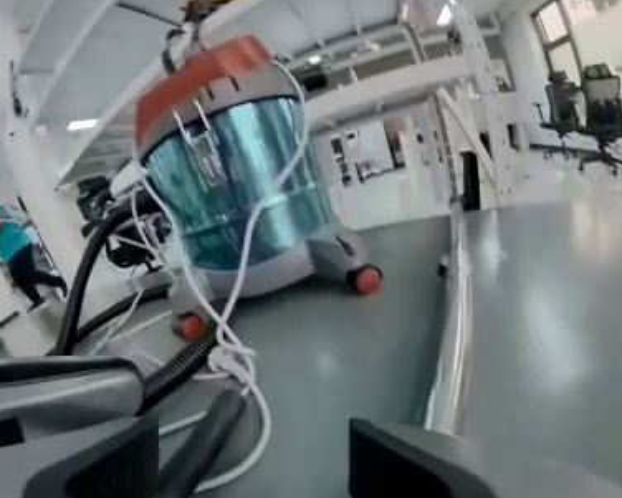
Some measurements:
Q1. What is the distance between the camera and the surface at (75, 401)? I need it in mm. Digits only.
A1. 59

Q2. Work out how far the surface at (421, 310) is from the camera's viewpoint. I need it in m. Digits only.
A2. 0.325

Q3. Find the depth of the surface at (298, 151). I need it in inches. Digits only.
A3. 14.8

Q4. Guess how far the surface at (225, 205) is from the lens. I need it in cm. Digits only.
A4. 34.4

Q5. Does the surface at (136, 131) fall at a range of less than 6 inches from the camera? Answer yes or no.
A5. no

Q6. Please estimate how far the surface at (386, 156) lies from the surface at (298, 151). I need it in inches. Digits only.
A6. 210.1

